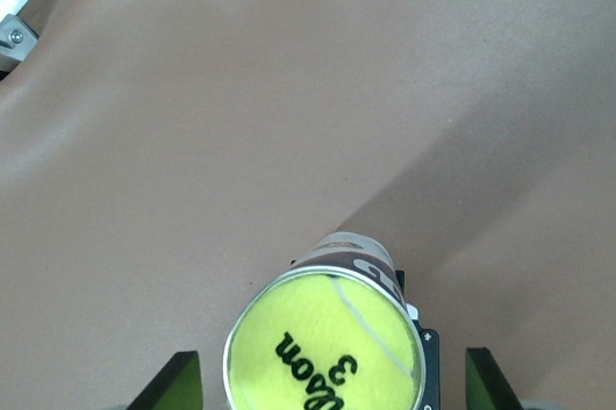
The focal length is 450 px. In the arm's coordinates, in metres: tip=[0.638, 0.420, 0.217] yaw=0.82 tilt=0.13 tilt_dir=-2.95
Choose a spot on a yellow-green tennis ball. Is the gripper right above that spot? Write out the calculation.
Yellow-green tennis ball: pixel (323, 374)
Going straight down, the gripper lands at: (334, 357)
Gap right in the picture ~ -0.004 m
Gap up in the picture ~ -0.005 m
Picture right, in the arm's axes = (cos(yaw), sin(yaw)) = (cos(0.82), sin(0.82)) = (0.682, 0.731)
Picture up, in the arm's axes = (-sin(yaw), cos(yaw)) = (-0.731, 0.682)
Move = gap right * picture right + gap up * picture up = -0.004 * (0.682, 0.731) + (-0.005) * (-0.731, 0.682) = (0.001, -0.006) m
Target = tip + move = (0.638, 0.420) + (0.001, -0.006) = (0.639, 0.414) m
Distance to move = sqrt(0.001**2 + (-0.006)**2) = 0.006 m
Lined up (within 0.02 m)? 0.006 < 0.02, so yes
